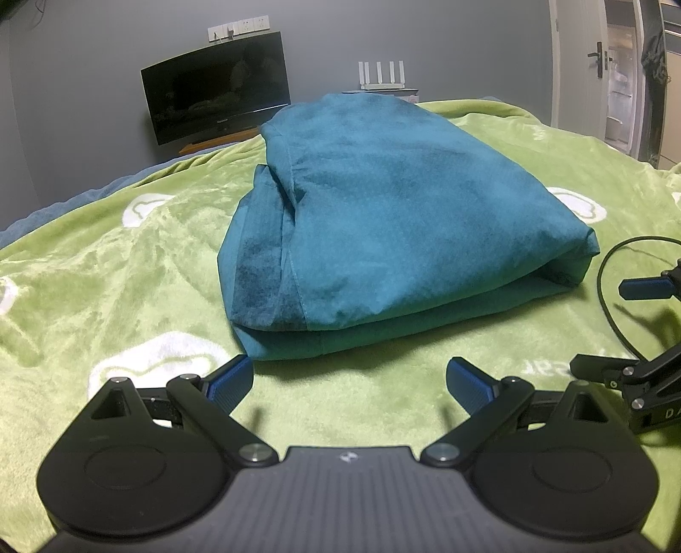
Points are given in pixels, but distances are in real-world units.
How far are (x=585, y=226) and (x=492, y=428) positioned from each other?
24.0 cm

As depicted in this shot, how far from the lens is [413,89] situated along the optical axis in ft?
5.17

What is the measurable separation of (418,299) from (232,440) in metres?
0.15

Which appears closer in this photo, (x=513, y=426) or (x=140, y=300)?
(x=513, y=426)

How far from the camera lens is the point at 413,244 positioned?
21.3 centimetres

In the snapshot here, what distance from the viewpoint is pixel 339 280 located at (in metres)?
0.20

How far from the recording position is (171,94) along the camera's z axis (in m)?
1.27

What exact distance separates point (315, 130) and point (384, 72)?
166.8cm

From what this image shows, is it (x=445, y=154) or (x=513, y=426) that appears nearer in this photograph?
(x=513, y=426)

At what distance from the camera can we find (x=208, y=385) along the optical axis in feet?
0.34

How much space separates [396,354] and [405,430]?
0.06 m

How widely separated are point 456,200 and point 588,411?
18.8 centimetres

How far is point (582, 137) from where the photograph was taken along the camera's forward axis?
0.48 m

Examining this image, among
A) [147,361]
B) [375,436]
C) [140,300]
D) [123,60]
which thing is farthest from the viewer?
[123,60]

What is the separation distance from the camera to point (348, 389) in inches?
7.68

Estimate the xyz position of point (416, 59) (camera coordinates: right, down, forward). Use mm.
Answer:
(427, -1375, 1557)

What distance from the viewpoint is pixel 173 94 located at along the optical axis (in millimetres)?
1271

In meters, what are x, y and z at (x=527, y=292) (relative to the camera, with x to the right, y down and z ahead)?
(0.147, 0.008, 0.229)

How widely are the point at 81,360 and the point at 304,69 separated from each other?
1802mm

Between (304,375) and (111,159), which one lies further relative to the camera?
(111,159)

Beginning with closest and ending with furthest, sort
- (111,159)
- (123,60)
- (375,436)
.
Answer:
(375,436) → (123,60) → (111,159)

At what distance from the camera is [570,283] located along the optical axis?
239mm

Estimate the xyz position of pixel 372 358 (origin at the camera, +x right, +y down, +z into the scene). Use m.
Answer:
(0.018, 0.052, 0.212)
